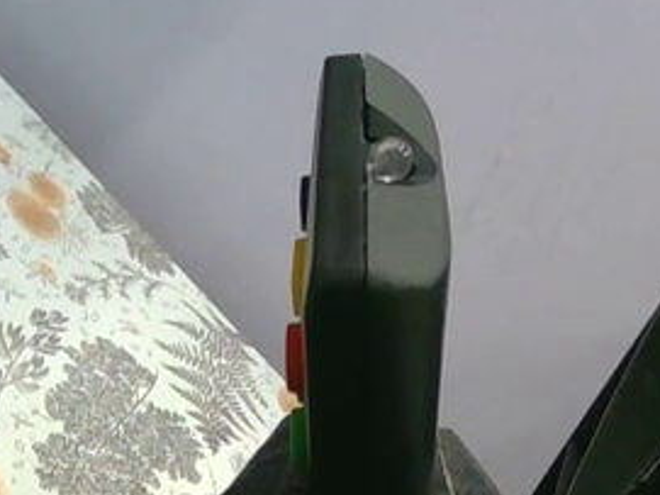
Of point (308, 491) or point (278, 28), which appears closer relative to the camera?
point (308, 491)

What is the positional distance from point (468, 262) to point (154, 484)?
33.0cm

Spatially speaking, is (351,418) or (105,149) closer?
(351,418)

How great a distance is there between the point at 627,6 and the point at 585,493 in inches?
22.39

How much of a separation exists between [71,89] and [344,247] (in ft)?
2.376

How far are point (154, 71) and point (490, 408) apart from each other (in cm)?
37.8

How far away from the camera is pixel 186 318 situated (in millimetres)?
689

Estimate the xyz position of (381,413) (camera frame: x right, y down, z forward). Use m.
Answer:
(0.005, 0.016, 0.090)

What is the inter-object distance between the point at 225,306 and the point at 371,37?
244mm

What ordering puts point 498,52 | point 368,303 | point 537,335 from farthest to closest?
point 537,335 → point 498,52 → point 368,303

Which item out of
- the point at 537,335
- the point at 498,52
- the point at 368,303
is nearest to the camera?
the point at 368,303

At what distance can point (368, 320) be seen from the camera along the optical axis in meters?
0.086

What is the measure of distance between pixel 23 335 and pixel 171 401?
107 mm

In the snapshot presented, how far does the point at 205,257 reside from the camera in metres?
0.785

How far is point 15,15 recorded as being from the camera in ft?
2.512

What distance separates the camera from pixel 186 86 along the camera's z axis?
75.6 cm

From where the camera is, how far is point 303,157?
2.472 ft

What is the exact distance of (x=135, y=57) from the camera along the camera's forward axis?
29.81 inches

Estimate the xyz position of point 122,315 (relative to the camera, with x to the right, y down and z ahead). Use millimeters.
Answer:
(-132, 45, 621)

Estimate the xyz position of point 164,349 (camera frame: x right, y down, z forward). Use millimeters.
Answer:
(-108, 68, 633)

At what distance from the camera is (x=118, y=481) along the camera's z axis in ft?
1.642

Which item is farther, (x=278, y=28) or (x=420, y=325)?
(x=278, y=28)

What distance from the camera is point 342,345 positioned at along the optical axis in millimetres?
87
